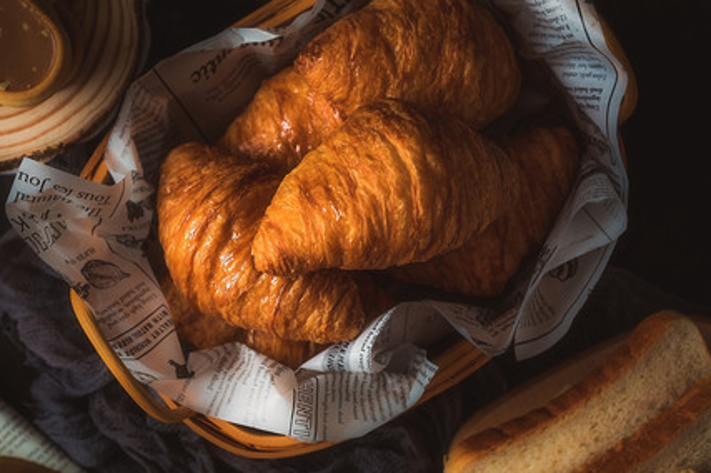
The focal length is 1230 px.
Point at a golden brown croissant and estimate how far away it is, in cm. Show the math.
Pixel: (387, 194)
Edges: (253, 240), (507, 157)
Span in the image = sqrt((507 - 253)^2 + (240 - 157)^2) = 267 px
True span ≈ 9.3 cm
Distance = focal length * true span / span in the image = 1230 * 9.3 / 267 = 42.8 cm
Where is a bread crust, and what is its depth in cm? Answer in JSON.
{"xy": [566, 397], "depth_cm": 51.5}
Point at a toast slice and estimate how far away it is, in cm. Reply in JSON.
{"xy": [575, 423], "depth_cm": 51.4}
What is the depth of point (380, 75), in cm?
45.1
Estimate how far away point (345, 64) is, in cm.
44.7
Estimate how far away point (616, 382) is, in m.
0.511
